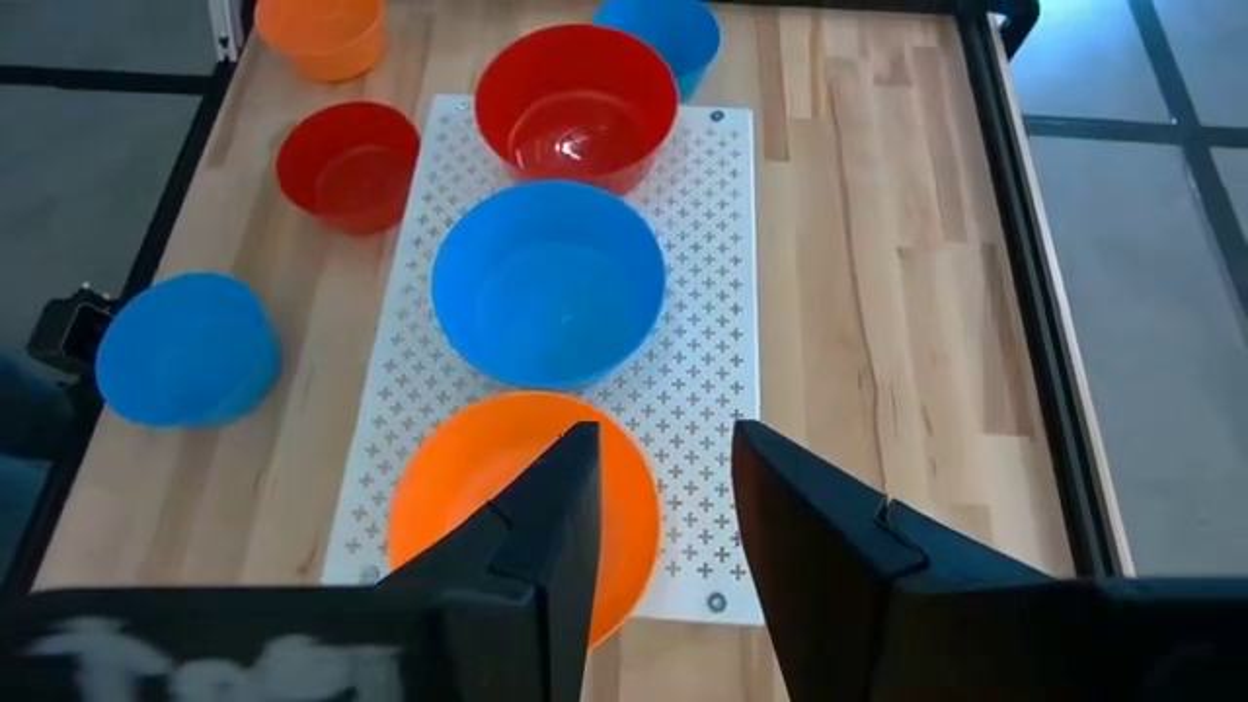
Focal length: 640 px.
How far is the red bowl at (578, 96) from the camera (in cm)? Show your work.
Physical size ~ 12.1 cm
Edges: (476, 90), (673, 119)
Size in the image = sqrt((673 - 476)**2 + (119 - 90)**2) = 199 px
Distance = focal length * physical size / size in the image = 640 * 12.1 / 199 = 38.9 cm
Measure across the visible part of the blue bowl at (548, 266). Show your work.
Physical size ~ 11.8 cm
Edges: (431, 285), (663, 285)
Size in the image = 663 - 431 = 232 px
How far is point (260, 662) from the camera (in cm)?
3.4
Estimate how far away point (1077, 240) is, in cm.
153.3
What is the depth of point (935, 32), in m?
0.646
